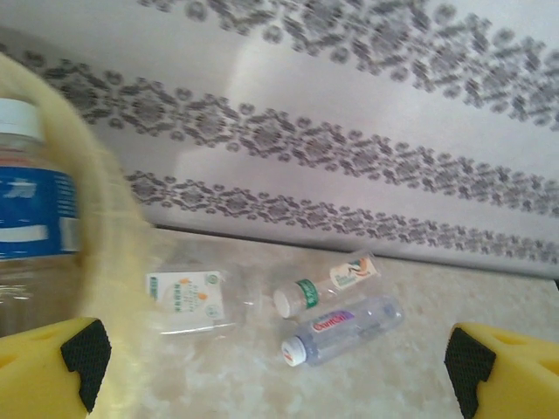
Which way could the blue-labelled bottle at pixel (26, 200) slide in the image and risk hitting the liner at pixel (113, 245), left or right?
right

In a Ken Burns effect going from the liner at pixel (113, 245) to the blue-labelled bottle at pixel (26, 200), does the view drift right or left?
left

